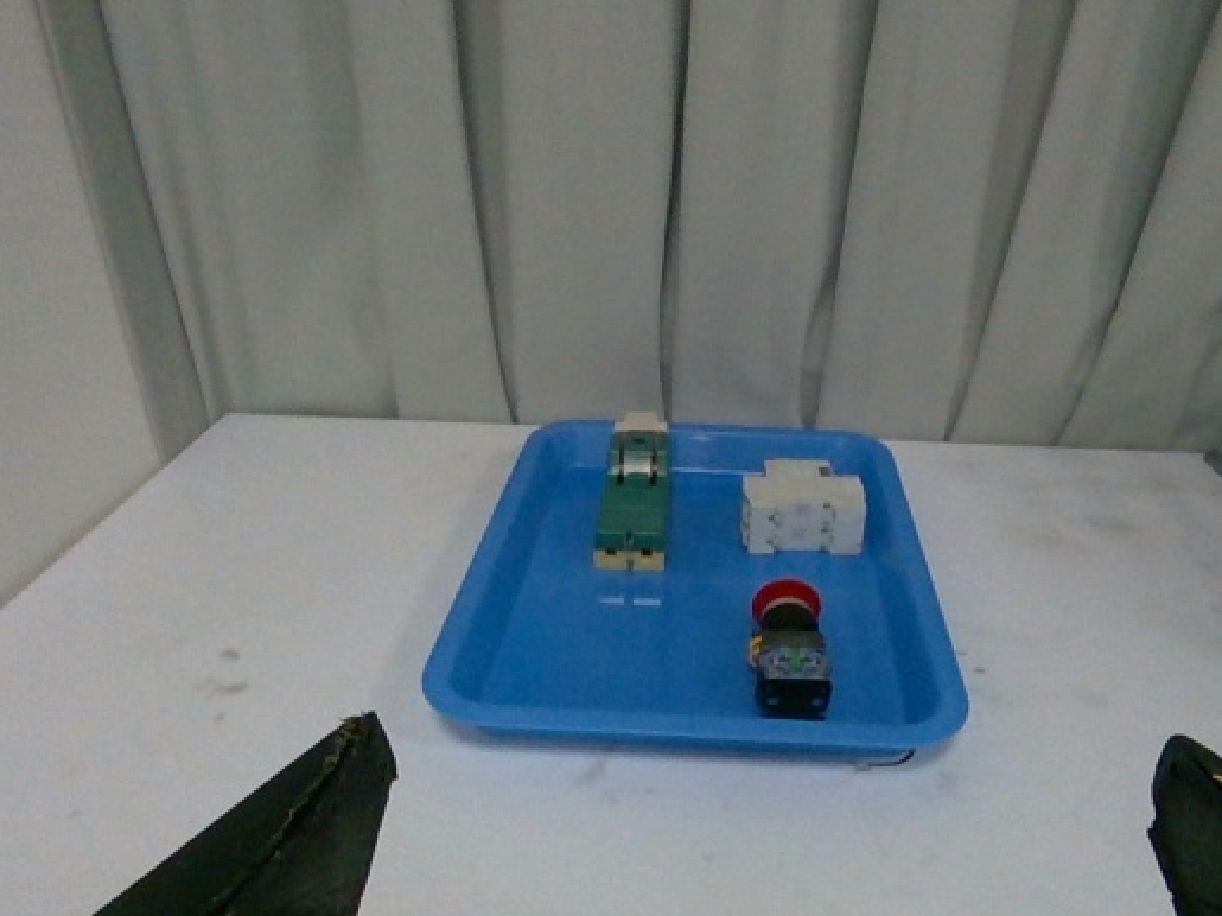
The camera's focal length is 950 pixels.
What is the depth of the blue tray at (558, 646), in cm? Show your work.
Physical span ≈ 26.1 cm
Edge pixels: (470, 571), (936, 599)
Span in the image = √((936 − 470)² + (599 − 571)²) = 467 px
Depth = focal length × physical span / span in the image = 950 × 26.1 / 467 = 53.1 cm
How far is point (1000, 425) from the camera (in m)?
0.74
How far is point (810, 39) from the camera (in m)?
0.59
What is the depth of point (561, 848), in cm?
41.5
